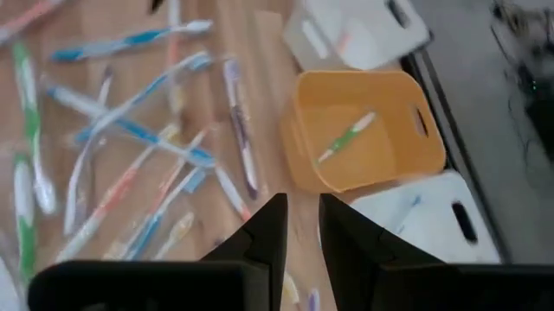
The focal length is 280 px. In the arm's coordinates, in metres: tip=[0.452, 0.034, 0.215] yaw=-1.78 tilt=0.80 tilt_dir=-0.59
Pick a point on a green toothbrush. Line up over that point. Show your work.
Green toothbrush: at (45, 193)
Where the gripper would land: (214, 242)
Gap right in the picture: about -0.157 m
Gap up in the picture: about 0.038 m
Picture right, in the arm's axes = (cos(yaw), sin(yaw)) = (cos(-1.78), sin(-1.78)) = (-0.208, -0.978)
Picture up, in the arm's axes = (-sin(yaw), cos(yaw)) = (0.978, -0.208)
Move = gap right * picture right + gap up * picture up = -0.157 * (-0.208, -0.978) + 0.038 * (0.978, -0.208) = (0.070, 0.146) m
New position = tip + move = (0.452, 0.034) + (0.070, 0.146) = (0.522, 0.180) m
Distance to move = sqrt(0.070^2 + 0.146^2) = 0.162 m
Lined up already (within 0.02 m)? 0.162 >= 0.02, so no
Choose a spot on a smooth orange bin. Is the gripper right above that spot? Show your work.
Smooth orange bin: at (395, 151)
Where the gripper would land: (214, 242)
Gap right in the picture: about 0.262 m
Gap up in the picture: about 0.139 m
Picture right, in the arm's axes = (cos(yaw), sin(yaw)) = (cos(-1.78), sin(-1.78)) = (-0.208, -0.978)
Picture up, in the arm's axes = (-sin(yaw), cos(yaw)) = (0.978, -0.208)
Move = gap right * picture right + gap up * picture up = 0.262 * (-0.208, -0.978) + 0.139 * (0.978, -0.208) = (0.081, -0.285) m
New position = tip + move = (0.452, 0.034) + (0.081, -0.285) = (0.533, -0.251) m
Distance to move = sqrt(0.081^2 + (-0.285)^2) = 0.296 m
Lined up (within 0.02 m)? 0.296 >= 0.02, so no
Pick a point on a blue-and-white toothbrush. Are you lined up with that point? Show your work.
Blue-and-white toothbrush: at (105, 47)
Where the gripper would land: (214, 242)
Gap right in the picture: about -0.143 m
Gap up in the picture: about 0.211 m
Picture right, in the arm's axes = (cos(yaw), sin(yaw)) = (cos(-1.78), sin(-1.78)) = (-0.208, -0.978)
Picture up, in the arm's axes = (-sin(yaw), cos(yaw)) = (0.978, -0.208)
Move = gap right * picture right + gap up * picture up = -0.143 * (-0.208, -0.978) + 0.211 * (0.978, -0.208) = (0.236, 0.096) m
New position = tip + move = (0.452, 0.034) + (0.236, 0.096) = (0.688, 0.130) m
Distance to move = sqrt(0.236^2 + 0.096^2) = 0.255 m
Lined up (within 0.02 m)? 0.255 >= 0.02, so no
